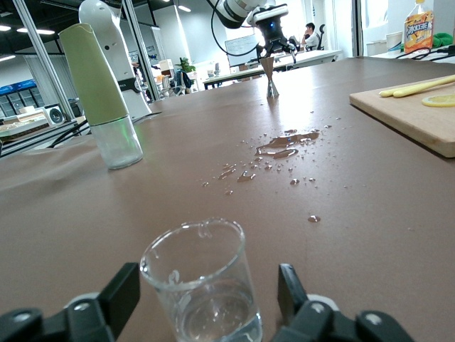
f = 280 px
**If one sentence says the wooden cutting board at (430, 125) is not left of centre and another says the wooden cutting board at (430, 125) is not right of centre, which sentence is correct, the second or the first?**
The first.

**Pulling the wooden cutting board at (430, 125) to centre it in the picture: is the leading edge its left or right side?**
Left.

